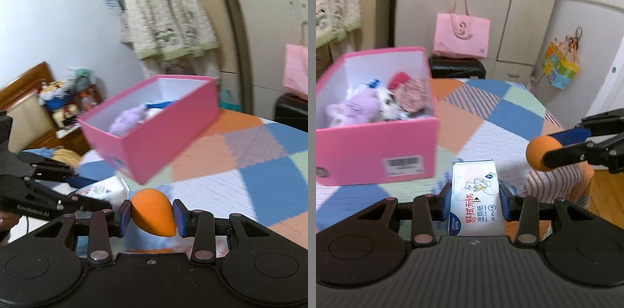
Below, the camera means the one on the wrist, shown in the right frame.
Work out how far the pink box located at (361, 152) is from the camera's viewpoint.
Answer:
17.5 cm
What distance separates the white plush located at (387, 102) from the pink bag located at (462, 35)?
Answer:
81.1 cm
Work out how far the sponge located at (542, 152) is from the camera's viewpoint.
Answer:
18.3 cm
